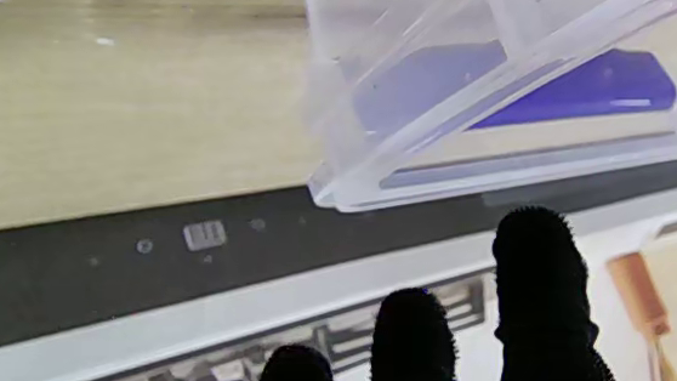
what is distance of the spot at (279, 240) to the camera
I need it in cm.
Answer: 48.7cm
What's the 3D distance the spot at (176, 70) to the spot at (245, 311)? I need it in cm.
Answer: 24.7cm
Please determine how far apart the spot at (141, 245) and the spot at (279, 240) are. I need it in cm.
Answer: 9.1cm
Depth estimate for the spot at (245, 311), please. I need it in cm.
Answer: 46.2cm
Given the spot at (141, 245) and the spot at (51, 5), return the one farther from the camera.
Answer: the spot at (141, 245)
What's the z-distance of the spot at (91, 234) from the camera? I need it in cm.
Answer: 44.4cm
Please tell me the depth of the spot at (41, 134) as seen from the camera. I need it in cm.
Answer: 28.2cm
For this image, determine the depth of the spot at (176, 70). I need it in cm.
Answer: 24.8cm
